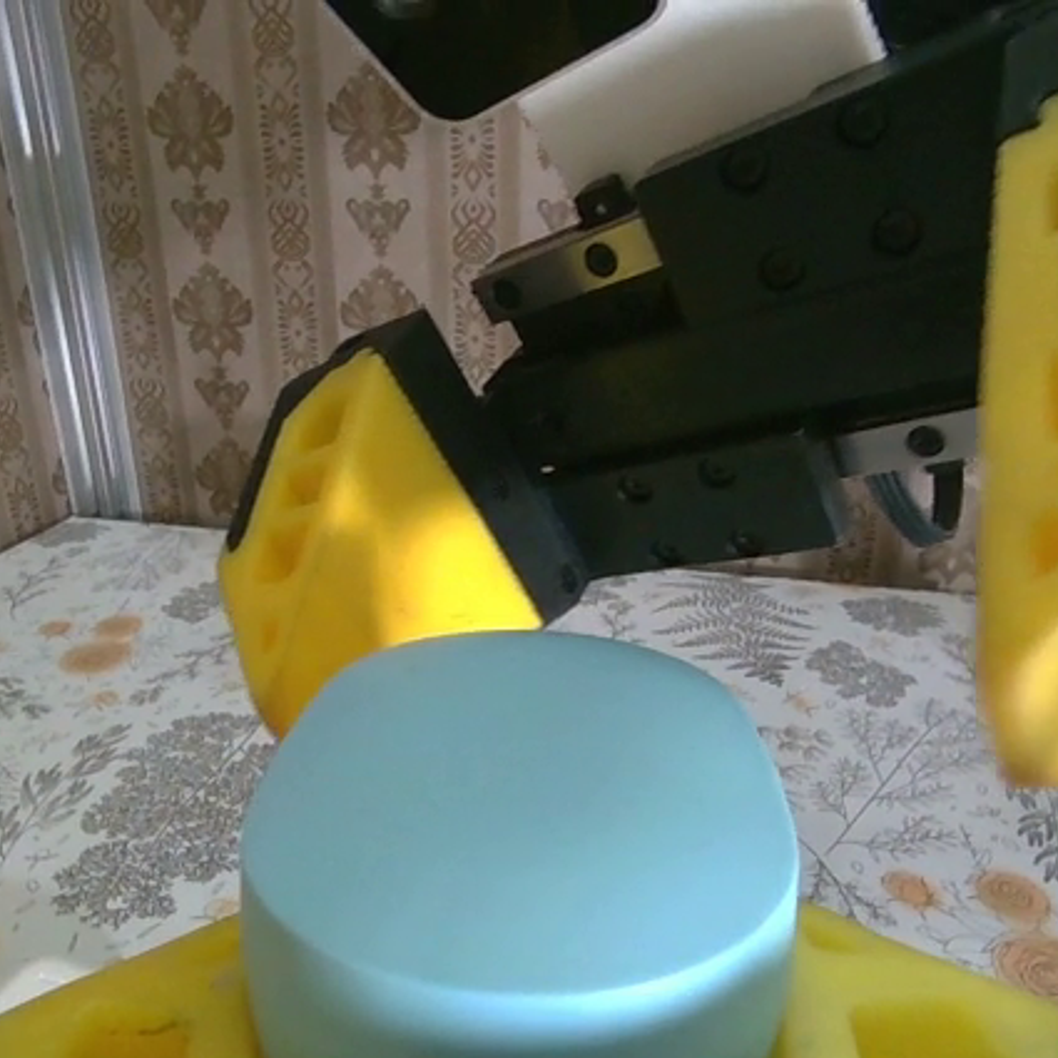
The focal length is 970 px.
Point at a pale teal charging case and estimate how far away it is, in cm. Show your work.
Location: (524, 847)
Edge pixels: (245, 913), (792, 913)
Apparent span = 792 - 245 = 547 px
Actual span ≈ 3.6 cm
Distance from the camera = focal length * actual span / apparent span = 970 * 3.6 / 547 = 6.4 cm
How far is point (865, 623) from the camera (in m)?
0.601
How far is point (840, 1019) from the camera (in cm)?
6.9
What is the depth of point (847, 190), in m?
0.126
